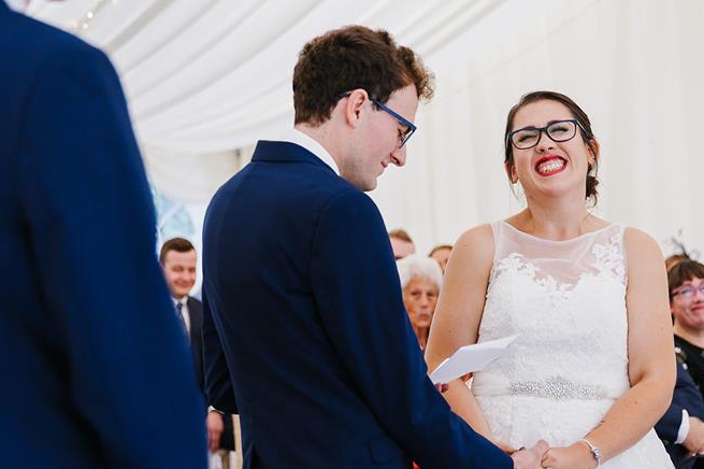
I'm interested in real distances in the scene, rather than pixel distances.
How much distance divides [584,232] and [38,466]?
6.36 ft

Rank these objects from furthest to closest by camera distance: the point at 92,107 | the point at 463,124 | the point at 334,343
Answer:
the point at 463,124 → the point at 334,343 → the point at 92,107

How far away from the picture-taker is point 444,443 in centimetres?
203

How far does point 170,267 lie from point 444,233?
358 centimetres

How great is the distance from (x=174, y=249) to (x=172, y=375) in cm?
585

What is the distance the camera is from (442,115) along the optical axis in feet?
32.0

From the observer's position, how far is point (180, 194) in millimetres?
12635

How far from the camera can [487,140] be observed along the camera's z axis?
9151 mm

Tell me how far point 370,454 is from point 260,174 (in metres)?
0.58

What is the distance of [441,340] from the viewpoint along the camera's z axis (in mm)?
2767

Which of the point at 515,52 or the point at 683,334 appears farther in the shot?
the point at 515,52

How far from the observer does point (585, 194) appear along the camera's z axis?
2931mm

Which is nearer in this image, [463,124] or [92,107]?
[92,107]

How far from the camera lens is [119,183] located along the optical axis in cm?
116

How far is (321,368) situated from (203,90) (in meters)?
7.62

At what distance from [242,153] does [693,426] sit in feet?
30.5

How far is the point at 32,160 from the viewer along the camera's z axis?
1109mm

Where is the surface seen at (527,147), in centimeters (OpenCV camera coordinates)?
(46, -23, 279)

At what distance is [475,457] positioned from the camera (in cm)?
209

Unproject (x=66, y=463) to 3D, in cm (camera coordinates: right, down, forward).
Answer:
(-31, 25, 117)

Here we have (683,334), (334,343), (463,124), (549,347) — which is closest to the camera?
(334,343)

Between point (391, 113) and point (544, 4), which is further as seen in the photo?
point (544, 4)

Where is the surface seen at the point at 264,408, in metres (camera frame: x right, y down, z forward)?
(-0.16, 0.33, 2.03)
